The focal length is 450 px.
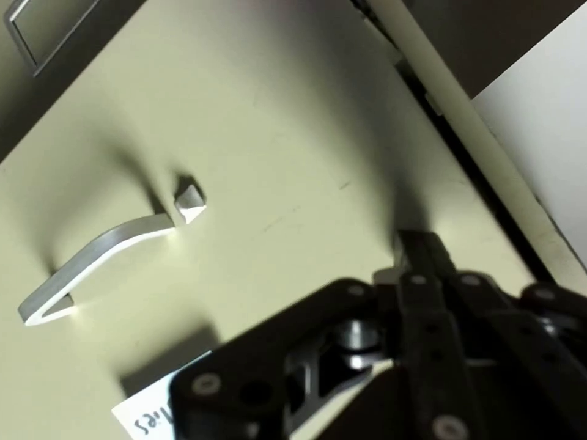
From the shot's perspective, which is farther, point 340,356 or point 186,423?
point 340,356

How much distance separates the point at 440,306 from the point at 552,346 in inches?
1.03

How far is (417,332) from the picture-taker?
0.093 m

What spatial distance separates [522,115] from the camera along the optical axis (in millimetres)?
820

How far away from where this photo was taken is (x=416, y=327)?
0.095 m

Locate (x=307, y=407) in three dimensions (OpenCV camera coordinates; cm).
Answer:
(0.3, 4.4, 10.5)

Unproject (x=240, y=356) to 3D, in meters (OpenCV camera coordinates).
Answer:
(-0.011, 0.028, 0.094)

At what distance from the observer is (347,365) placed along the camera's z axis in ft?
0.400

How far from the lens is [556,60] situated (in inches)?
29.91

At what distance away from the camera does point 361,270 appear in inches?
7.28

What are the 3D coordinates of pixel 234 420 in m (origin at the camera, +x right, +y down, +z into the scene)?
(-0.011, 0.038, 0.085)

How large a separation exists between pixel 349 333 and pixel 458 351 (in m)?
0.035

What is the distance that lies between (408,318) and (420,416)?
0.104 feet

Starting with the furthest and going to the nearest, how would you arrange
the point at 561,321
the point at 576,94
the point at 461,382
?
the point at 576,94
the point at 561,321
the point at 461,382

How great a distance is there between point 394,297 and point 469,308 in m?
0.021

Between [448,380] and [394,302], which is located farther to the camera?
[394,302]

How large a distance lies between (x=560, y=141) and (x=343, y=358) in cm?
84.3

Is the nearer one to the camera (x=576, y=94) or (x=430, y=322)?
(x=430, y=322)

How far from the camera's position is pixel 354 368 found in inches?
4.78

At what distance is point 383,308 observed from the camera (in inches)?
4.74

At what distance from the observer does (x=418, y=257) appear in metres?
0.141

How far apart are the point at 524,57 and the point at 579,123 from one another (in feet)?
0.510

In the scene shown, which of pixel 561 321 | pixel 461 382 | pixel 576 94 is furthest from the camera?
pixel 576 94
